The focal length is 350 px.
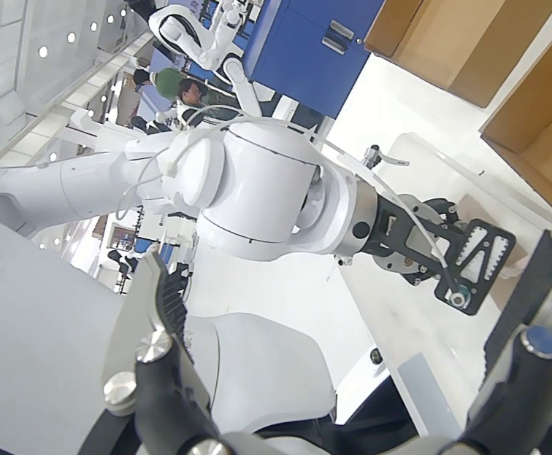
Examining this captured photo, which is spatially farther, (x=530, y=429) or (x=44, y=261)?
(x=44, y=261)

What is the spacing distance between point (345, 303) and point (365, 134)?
1.39m

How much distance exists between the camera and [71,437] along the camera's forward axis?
1.184 ft

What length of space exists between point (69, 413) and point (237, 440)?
1.270 feet

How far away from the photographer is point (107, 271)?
4547mm

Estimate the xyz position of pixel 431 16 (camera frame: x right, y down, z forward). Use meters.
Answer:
(0.271, -0.368, 0.564)

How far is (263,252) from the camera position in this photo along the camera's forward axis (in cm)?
27.1

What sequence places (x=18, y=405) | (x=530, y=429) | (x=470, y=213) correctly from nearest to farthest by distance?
(x=530, y=429) < (x=18, y=405) < (x=470, y=213)

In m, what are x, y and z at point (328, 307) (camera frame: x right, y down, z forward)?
(0.337, 0.461, 2.004)

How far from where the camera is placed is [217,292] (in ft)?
12.84

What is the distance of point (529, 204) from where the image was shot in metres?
0.32

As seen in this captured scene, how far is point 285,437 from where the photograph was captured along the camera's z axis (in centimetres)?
47.0

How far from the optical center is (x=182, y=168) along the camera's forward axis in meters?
0.27

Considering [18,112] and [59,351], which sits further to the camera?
[18,112]

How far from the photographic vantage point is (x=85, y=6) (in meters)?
5.78

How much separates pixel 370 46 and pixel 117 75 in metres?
6.80

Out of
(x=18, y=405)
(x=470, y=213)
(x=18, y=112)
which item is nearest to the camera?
(x=18, y=405)

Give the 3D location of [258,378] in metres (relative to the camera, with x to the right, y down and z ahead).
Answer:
(-0.017, 0.201, 0.467)

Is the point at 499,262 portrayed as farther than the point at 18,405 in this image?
No

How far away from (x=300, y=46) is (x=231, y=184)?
139.9 cm

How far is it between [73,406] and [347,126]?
65.0cm

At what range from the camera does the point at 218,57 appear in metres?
3.12

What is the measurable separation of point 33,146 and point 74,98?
105.7 cm
